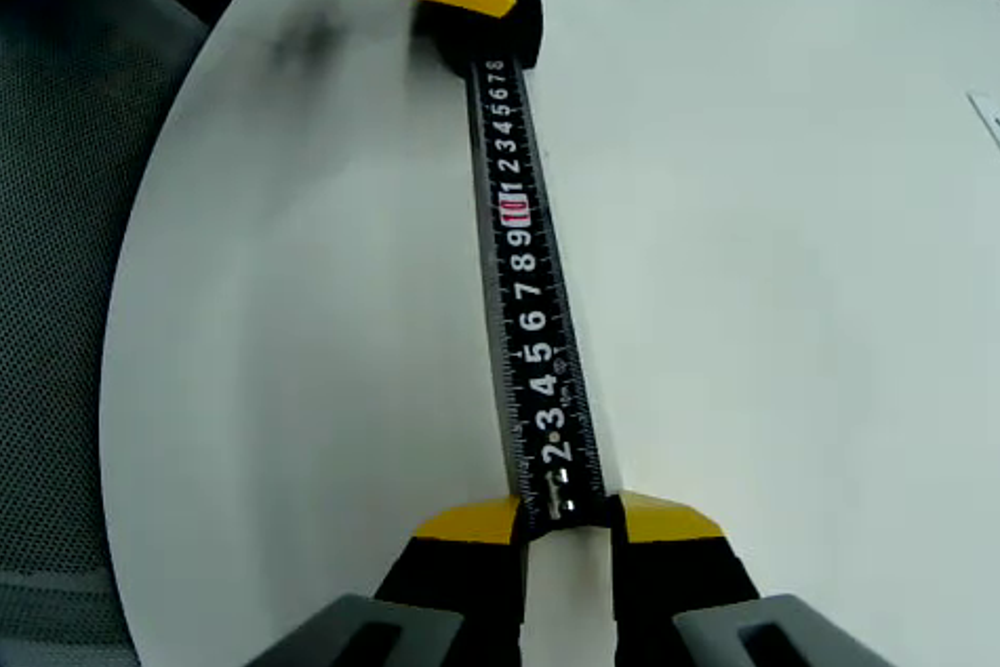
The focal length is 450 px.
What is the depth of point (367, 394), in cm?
13.8
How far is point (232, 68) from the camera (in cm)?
20.7
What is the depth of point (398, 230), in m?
0.160
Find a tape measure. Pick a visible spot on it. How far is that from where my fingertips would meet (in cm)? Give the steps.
Where the fingertips would meet: pixel (565, 490), depth ≈ 12.5 cm
Tape measure: pixel (537, 365), depth ≈ 12.7 cm
Ahead = object depth - fingertip depth = 12.7 - 12.5 = 0.2 cm
Right of the fingertips ≈ -0.8 cm
Down from the fingertips ≈ -3.9 cm
Total distance = sqrt(ahead^2 + right^2 + down^2) = sqrt(0.2^2 + (-0.8)^2 + (-3.9)^2) = 4.0 cm
